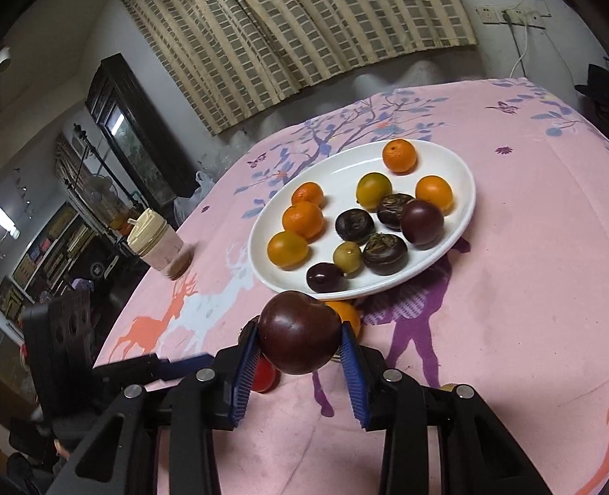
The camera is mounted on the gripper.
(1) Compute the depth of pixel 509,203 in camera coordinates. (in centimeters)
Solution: 17.9
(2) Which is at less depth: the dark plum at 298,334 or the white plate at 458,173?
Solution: dark plum
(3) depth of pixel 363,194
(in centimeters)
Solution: 25.4
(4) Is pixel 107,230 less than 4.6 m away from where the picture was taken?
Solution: yes
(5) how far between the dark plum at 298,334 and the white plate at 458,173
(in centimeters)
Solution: 22.3
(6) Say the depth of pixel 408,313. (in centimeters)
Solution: 17.1
